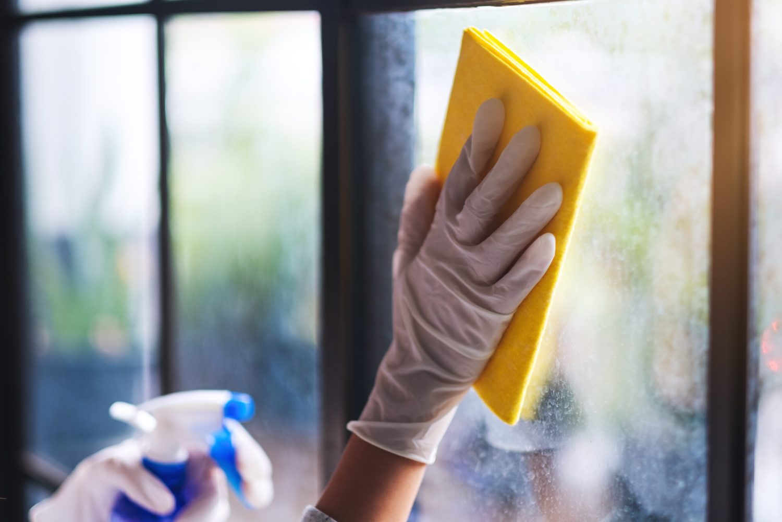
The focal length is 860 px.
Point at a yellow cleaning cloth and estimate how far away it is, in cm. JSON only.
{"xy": [552, 162], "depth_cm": 42.0}
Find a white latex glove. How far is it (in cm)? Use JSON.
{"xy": [457, 284], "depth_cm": 45.9}
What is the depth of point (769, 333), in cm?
42.4
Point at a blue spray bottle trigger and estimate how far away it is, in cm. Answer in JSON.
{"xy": [227, 445], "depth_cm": 55.7}
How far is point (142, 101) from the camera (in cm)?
76.6
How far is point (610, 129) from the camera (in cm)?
45.8
